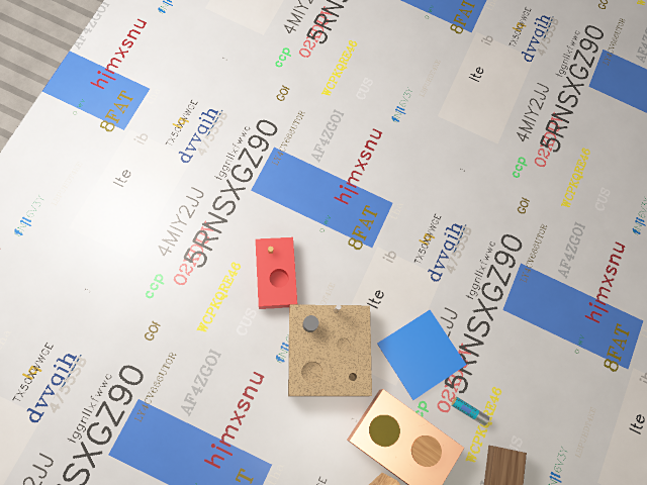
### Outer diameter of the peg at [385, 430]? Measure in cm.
3.9

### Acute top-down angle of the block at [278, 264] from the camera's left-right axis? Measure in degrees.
86

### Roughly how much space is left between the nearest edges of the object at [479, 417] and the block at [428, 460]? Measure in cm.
3.7

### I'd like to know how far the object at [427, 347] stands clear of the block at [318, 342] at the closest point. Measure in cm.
1.3

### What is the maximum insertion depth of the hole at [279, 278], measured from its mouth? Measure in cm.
1.5

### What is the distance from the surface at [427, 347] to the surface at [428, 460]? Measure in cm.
14.7

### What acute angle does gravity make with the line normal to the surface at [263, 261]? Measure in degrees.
0

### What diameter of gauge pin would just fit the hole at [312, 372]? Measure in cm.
2.7

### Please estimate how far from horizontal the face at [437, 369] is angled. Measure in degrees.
0

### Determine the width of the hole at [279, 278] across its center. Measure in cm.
2.6

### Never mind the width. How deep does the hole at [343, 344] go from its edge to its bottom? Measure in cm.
0.3

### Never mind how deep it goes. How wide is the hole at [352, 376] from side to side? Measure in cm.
1.0

